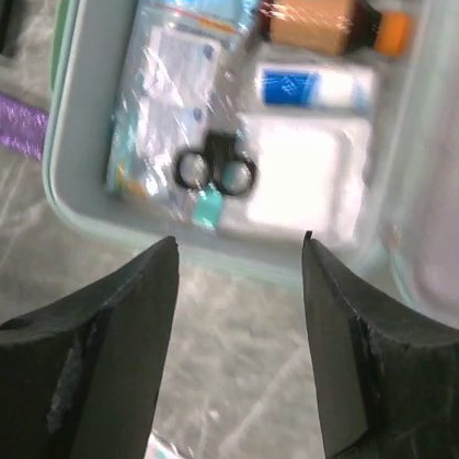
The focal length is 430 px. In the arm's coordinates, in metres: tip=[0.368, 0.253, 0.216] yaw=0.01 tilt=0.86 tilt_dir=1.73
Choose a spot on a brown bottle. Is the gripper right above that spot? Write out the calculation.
Brown bottle: at (330, 21)
Spot straight below the gripper: (289, 213)
Error right in the picture ≈ 0.030 m
Error up in the picture ≈ 0.130 m
Picture right, in the arm's axes = (cos(yaw), sin(yaw)) = (cos(0.01), sin(0.01)) = (1.000, 0.010)
Picture up, in the arm's axes = (-sin(yaw), cos(yaw)) = (-0.010, 1.000)
Move = error right × picture right + error up × picture up = 0.030 × (1.000, 0.010) + 0.130 × (-0.010, 1.000) = (0.029, 0.130) m
Goal = tip + move = (0.368, 0.253) + (0.029, 0.130) = (0.397, 0.383) m
Distance to move = √(0.029² + 0.130²) = 0.133 m
Lined up (within 0.02 m)? 0.133 ≥ 0.02, so no
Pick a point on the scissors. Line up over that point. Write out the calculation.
Scissors: at (218, 157)
Spot straight below the gripper: (289, 213)
Error right in the picture ≈ -0.052 m
Error up in the picture ≈ 0.042 m
Picture right, in the arm's axes = (cos(yaw), sin(yaw)) = (cos(0.01), sin(0.01)) = (1.000, 0.010)
Picture up, in the arm's axes = (-sin(yaw), cos(yaw)) = (-0.010, 1.000)
Move = error right × picture right + error up × picture up = -0.052 × (1.000, 0.010) + 0.042 × (-0.010, 1.000) = (-0.052, 0.041) m
Goal = tip + move = (0.368, 0.253) + (-0.052, 0.041) = (0.316, 0.294) m
Distance to move = √((-0.052)² + 0.041²) = 0.066 m
Lined up already (within 0.02 m)? 0.066 ≥ 0.02, so no
